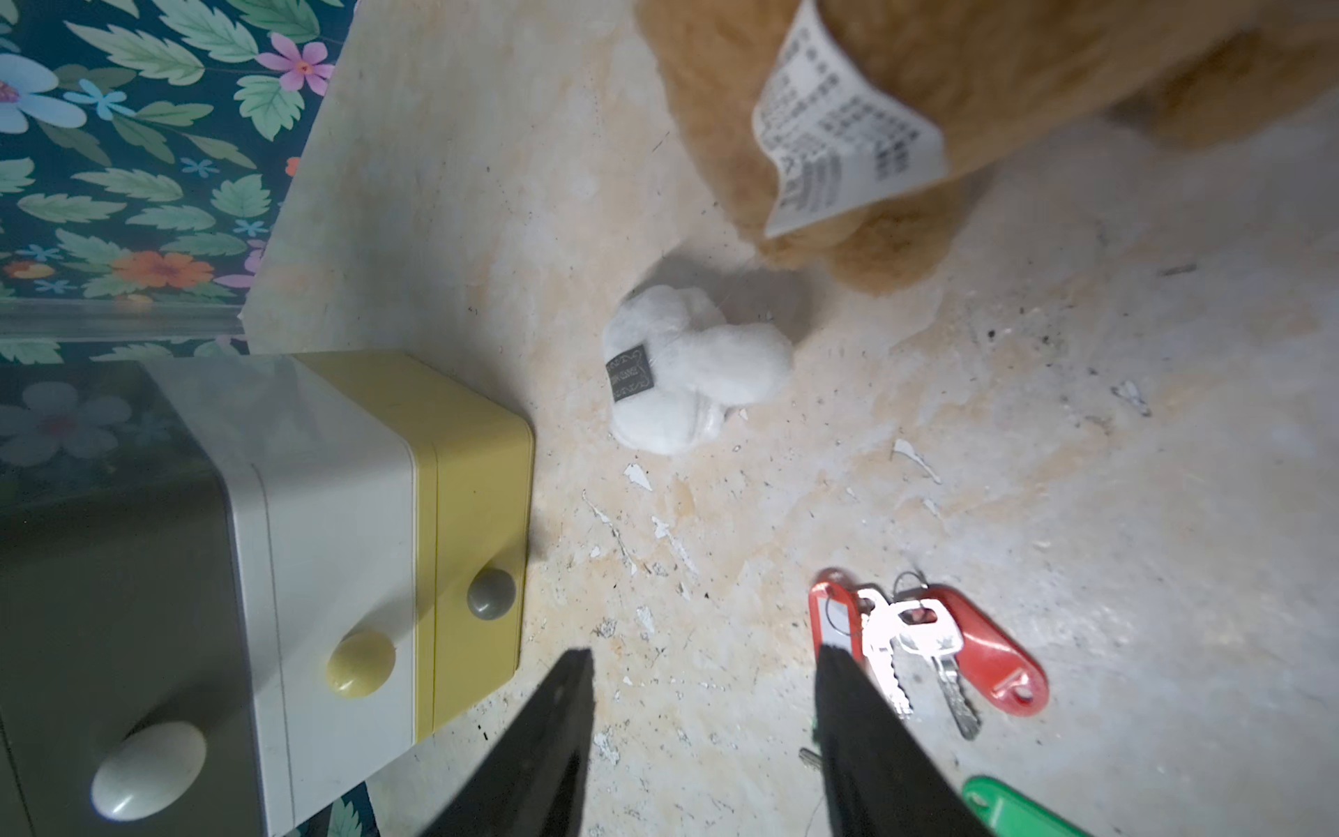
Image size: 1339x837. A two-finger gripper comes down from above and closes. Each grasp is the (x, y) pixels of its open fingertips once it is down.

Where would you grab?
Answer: [[667, 267], [717, 465]]

